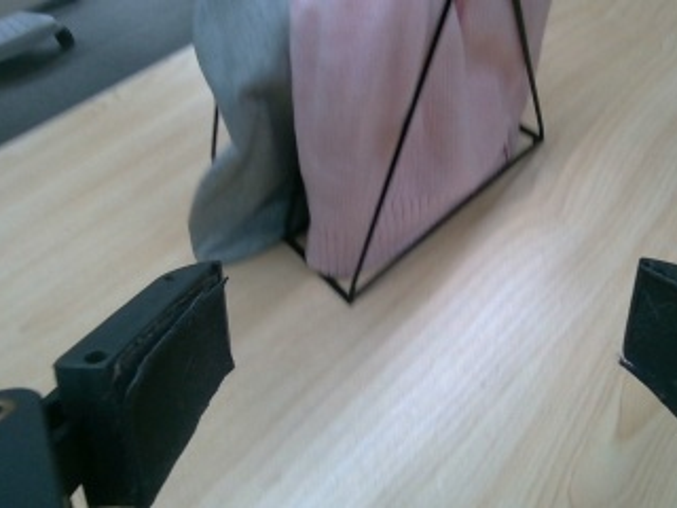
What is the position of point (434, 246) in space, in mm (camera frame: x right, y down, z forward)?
(62, -5, 289)

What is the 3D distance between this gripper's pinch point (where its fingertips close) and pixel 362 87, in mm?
101

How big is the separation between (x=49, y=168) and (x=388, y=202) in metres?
0.289

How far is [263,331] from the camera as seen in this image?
273 mm

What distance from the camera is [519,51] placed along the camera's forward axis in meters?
0.241

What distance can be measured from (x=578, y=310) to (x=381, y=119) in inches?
6.24

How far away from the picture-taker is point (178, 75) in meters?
0.431

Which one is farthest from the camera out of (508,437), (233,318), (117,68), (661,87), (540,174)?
(117,68)

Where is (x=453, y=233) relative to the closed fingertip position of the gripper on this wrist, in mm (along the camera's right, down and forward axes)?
(56, -20, 180)

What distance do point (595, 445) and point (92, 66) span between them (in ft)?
5.760

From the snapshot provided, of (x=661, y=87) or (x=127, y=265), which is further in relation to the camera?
(x=661, y=87)

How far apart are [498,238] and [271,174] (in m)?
0.145

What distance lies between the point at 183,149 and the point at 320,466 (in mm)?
263

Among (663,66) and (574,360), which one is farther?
(663,66)

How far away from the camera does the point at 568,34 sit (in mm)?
397

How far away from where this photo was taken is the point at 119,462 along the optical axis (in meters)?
0.066

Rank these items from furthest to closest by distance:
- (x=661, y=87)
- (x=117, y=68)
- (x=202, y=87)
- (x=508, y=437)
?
(x=117, y=68) → (x=202, y=87) → (x=661, y=87) → (x=508, y=437)

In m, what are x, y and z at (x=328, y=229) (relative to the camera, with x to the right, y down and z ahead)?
(-0.005, -0.013, 0.248)

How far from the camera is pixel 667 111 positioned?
0.327 metres

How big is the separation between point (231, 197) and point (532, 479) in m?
0.210

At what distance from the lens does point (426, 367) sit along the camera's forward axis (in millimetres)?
246

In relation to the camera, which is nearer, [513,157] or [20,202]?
[513,157]

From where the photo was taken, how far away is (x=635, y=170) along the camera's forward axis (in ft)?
0.986

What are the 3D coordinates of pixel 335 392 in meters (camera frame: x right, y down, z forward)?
(-0.001, 0.074, 0.246)

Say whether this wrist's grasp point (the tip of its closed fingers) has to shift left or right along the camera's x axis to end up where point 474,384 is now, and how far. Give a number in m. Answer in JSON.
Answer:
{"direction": "right", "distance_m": 0.053}

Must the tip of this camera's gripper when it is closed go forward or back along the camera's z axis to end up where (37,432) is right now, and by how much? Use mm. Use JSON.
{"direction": "back", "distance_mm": 55}

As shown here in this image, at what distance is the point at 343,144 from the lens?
0.204m
